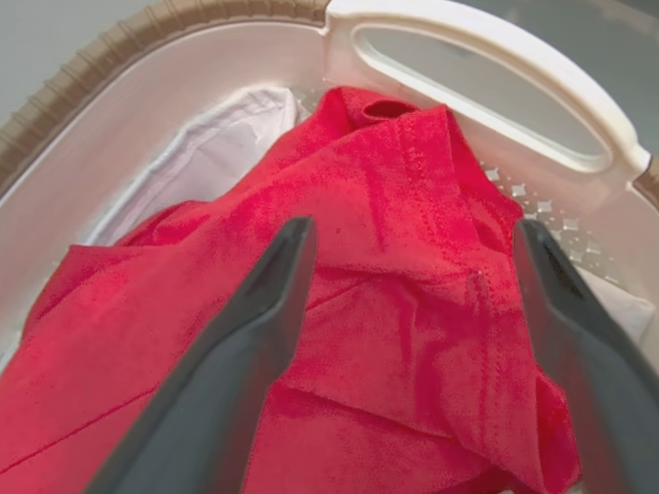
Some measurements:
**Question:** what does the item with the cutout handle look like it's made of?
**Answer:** molded plastic

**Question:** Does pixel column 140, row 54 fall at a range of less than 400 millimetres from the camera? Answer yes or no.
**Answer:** Yes.

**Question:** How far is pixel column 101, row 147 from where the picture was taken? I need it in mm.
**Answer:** It's about 178 millimetres away.

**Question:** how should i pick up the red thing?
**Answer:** pinch a raised fold of it and lift slowly so it doesn't snag or drag anything else along.

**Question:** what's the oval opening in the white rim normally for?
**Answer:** gripping it to carry

